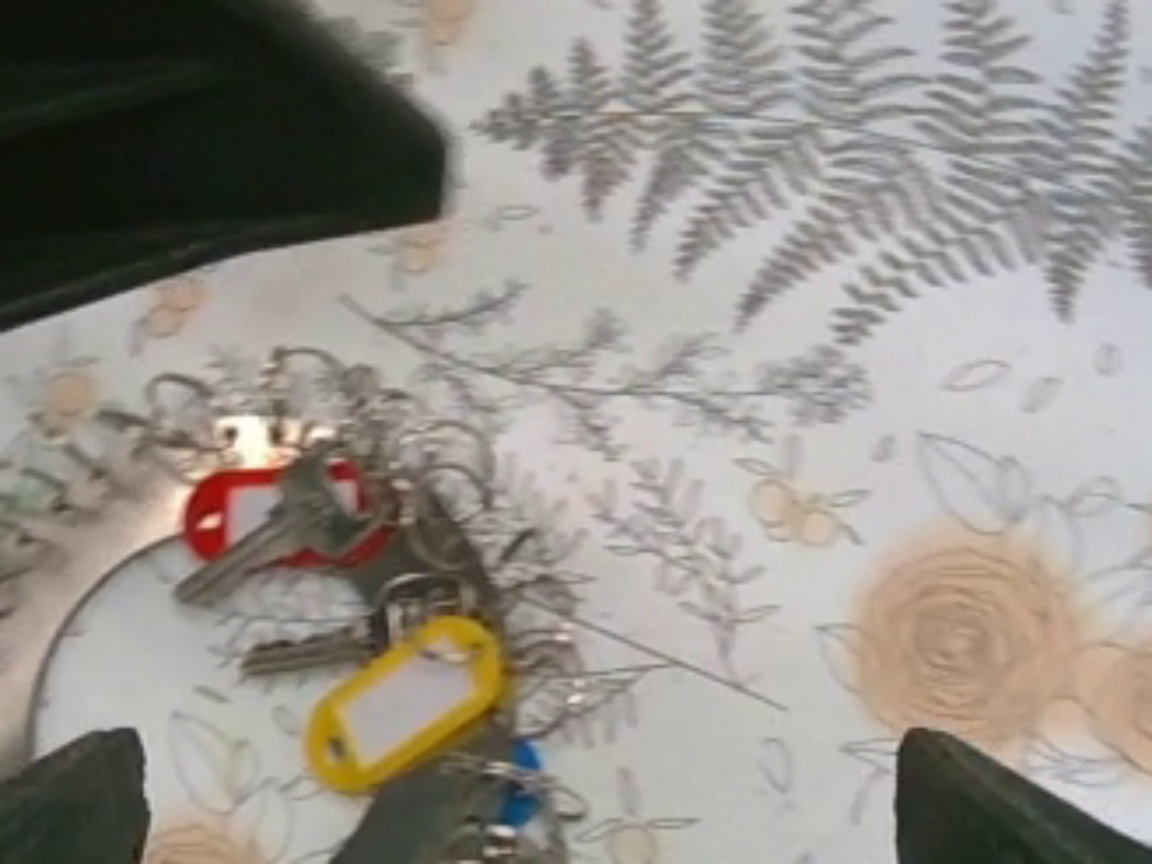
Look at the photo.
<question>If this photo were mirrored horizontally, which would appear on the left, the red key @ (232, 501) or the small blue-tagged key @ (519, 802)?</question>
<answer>The small blue-tagged key.</answer>
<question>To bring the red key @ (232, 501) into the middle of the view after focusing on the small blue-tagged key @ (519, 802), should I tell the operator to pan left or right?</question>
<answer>Left.</answer>
